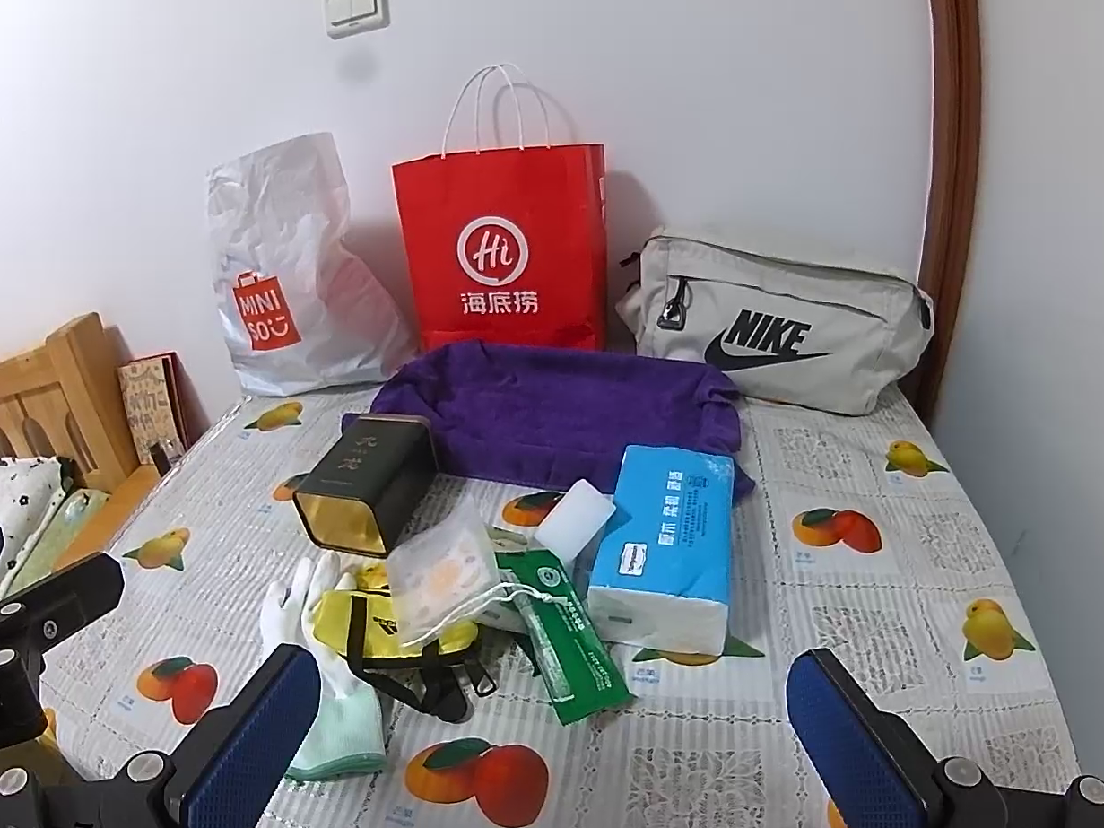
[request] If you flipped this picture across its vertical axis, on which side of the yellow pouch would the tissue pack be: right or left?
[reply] left
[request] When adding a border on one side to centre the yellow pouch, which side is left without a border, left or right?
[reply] right
